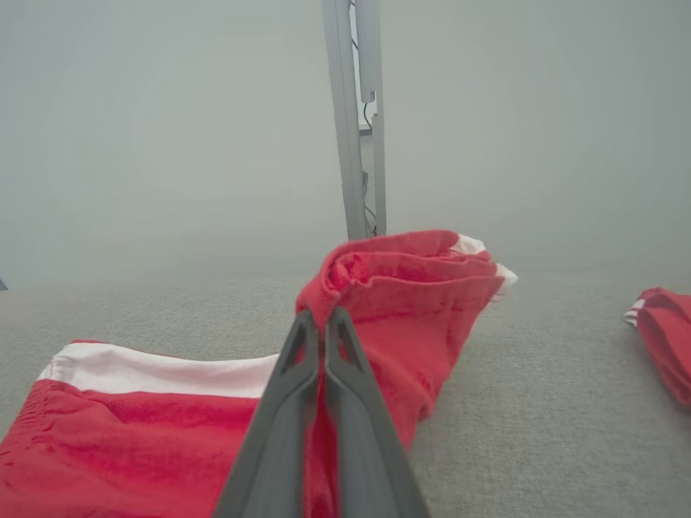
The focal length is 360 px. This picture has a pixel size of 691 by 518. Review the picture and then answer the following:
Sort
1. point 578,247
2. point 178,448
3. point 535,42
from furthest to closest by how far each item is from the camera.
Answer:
point 578,247 > point 535,42 > point 178,448

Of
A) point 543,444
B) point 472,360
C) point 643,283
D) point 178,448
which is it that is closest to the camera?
point 178,448

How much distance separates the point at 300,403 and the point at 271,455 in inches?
0.53

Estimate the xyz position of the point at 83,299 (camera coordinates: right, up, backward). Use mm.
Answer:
(-316, -48, -398)

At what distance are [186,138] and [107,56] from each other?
17.2cm

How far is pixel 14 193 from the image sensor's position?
0.698 metres

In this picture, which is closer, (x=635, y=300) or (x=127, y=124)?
(x=635, y=300)

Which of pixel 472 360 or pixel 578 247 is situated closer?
pixel 472 360

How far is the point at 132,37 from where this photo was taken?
1.799 ft

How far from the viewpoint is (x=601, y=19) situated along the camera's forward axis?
47.5 cm

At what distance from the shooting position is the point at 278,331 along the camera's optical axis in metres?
0.300

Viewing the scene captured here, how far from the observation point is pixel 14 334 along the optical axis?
0.349m

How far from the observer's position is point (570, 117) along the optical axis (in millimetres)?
527

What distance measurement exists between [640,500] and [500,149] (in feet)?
1.629

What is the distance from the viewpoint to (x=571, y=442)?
0.601 ft

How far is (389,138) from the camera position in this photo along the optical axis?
22.79 inches

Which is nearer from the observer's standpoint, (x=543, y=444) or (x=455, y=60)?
(x=543, y=444)

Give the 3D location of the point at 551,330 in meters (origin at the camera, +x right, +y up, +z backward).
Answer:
(0.148, -0.052, -0.263)

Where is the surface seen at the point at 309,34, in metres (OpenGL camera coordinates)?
(-0.052, 0.321, -0.527)

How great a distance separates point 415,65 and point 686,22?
32.7 cm

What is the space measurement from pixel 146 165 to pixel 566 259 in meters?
0.756

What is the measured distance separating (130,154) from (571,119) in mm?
716

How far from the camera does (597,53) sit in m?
0.490
